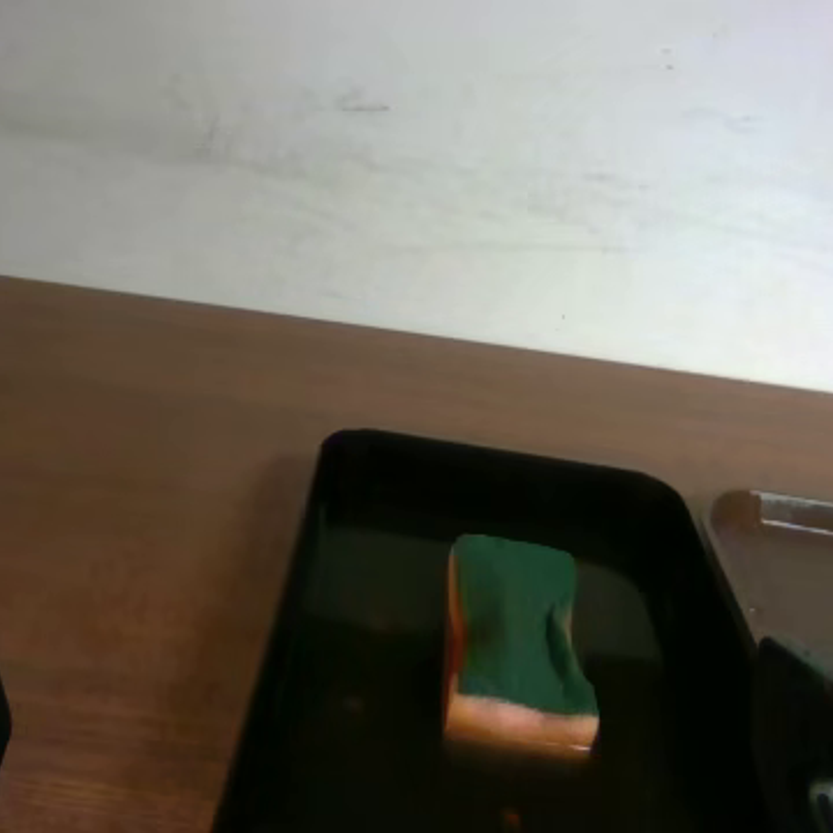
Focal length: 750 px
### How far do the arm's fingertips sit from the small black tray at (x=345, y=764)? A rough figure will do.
0.20 meters

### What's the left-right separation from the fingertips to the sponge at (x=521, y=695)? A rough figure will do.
0.05 meters to the right

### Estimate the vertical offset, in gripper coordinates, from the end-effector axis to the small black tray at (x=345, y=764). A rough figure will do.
0.16 meters down

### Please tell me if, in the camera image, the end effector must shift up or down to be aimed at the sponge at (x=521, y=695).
Down

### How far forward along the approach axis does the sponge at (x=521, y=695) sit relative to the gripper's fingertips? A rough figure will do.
0.14 meters

